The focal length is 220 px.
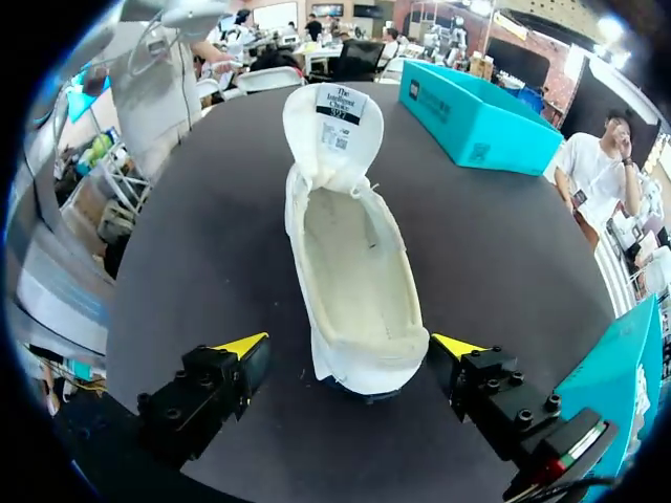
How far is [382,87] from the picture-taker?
0.607m

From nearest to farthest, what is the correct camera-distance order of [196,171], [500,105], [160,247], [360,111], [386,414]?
[360,111] → [386,414] → [160,247] → [196,171] → [500,105]

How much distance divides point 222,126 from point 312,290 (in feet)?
1.955

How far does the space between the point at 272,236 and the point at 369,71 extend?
1.787 meters

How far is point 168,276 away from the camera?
0.752ft

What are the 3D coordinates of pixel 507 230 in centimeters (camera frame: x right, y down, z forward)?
(24.9, -4.4, 28.3)

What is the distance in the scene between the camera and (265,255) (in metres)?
0.250

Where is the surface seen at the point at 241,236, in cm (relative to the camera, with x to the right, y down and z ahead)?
(-14.2, -2.8, 26.4)

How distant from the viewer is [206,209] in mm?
291

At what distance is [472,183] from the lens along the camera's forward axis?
0.333 metres

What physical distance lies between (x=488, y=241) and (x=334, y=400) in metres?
0.278

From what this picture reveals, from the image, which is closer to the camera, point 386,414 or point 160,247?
point 386,414

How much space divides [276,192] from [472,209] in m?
0.300

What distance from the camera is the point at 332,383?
0.182m

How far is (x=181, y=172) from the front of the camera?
350 millimetres

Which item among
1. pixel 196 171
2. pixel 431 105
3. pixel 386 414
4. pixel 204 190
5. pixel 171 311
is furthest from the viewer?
pixel 431 105

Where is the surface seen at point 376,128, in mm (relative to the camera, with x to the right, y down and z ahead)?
(19, -93, 138)

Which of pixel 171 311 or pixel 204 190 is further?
pixel 204 190

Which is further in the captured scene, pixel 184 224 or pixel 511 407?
pixel 184 224

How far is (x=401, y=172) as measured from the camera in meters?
0.335

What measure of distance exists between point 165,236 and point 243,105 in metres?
0.540

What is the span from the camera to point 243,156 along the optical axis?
36.1 cm

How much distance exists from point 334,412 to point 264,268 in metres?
0.172
